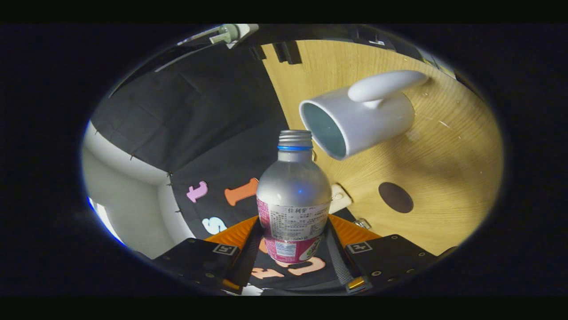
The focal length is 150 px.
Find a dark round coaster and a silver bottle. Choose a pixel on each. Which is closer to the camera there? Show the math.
Dark round coaster: pixel (396, 197), depth ≈ 20.9 cm
Silver bottle: pixel (293, 196), depth ≈ 9.8 cm
Compare the depths: 9.8 < 20.9
Closer to the camera: silver bottle
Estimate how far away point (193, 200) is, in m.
0.96
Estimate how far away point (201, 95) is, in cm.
54.9
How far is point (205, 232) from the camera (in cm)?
88.3
